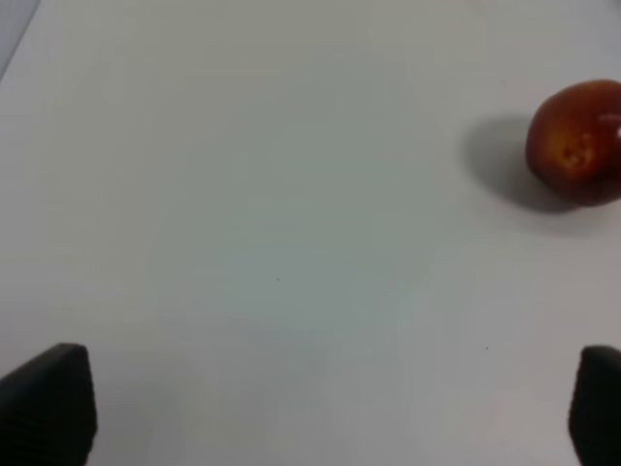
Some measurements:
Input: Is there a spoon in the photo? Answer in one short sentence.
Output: No, there is no spoon in view.
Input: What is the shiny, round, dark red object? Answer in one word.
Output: Apple
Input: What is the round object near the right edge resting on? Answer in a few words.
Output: A pale, smooth surface
Input: How far does the hand have to reach forward to get level with the apple near (576, 143)? Give it in inches. Just the number.
Output: 10
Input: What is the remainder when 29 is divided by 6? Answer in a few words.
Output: The remainder is 5
Input: What's the lateral misalignment of the apple near (576, 143) relative to the jaws? Give it in inches. Just the number. Count left as positive.
Output: -6
